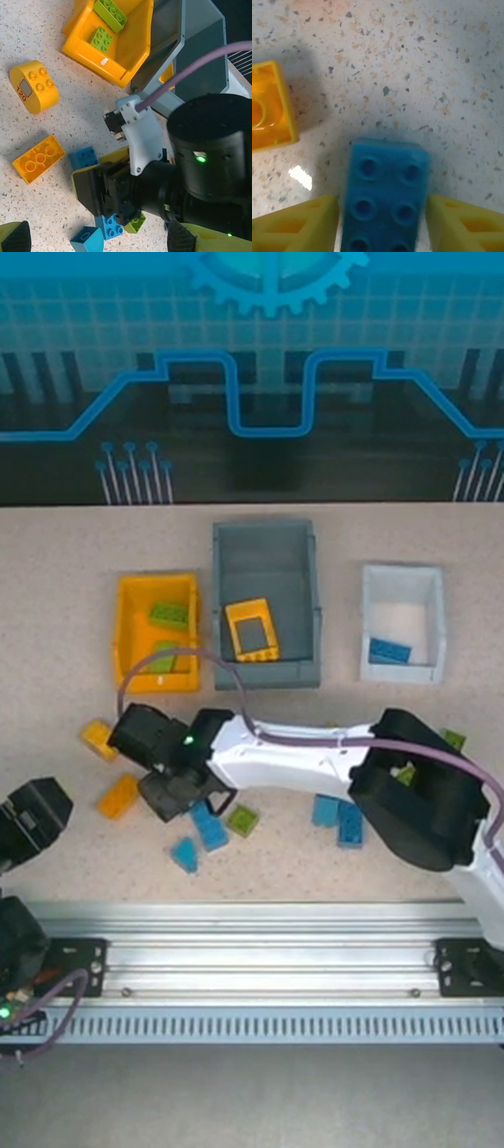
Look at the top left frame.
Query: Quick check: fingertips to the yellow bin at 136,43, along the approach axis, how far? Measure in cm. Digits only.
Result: 36.1
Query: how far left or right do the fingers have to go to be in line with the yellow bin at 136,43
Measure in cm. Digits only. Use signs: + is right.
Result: +5.8
